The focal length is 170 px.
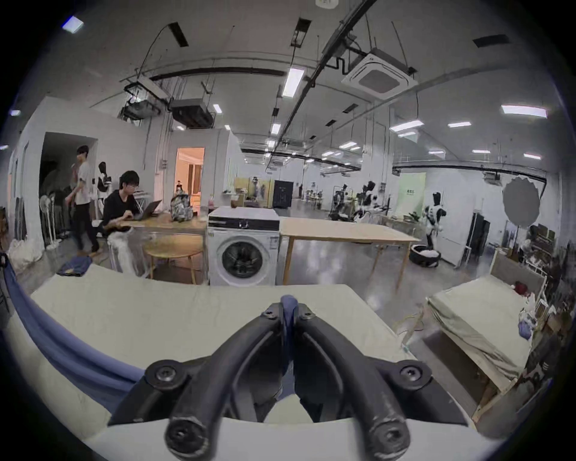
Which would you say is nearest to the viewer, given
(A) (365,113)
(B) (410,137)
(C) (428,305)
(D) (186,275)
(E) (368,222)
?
(C) (428,305)

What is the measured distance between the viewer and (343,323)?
663mm

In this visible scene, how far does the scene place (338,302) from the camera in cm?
81.6

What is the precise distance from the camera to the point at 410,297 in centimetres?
183.6

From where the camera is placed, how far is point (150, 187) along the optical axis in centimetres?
441.4

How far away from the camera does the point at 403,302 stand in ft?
5.761

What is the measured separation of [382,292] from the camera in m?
2.023

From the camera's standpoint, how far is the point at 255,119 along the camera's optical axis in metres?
7.541

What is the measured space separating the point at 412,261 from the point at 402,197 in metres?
2.215

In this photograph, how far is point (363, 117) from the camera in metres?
5.567

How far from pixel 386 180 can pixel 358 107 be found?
11.697 ft

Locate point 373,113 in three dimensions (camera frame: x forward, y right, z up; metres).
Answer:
(5.173, 3.398, 4.652)

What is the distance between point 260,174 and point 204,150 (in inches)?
130.41

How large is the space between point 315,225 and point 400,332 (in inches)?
58.15

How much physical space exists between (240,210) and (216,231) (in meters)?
0.382

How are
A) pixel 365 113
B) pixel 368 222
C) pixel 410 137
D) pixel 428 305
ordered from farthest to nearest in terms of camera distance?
pixel 410 137 > pixel 365 113 > pixel 368 222 > pixel 428 305

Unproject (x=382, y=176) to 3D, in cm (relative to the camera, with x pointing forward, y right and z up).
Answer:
(577.5, 369.5, 212.2)

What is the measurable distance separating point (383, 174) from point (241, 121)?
7246 mm

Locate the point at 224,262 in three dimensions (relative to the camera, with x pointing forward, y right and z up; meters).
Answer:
(1.392, -0.548, -0.273)

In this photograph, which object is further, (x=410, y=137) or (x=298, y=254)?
(x=410, y=137)

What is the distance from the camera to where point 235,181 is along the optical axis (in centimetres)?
723.2

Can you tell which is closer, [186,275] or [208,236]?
[208,236]

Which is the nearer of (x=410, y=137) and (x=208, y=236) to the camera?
(x=208, y=236)
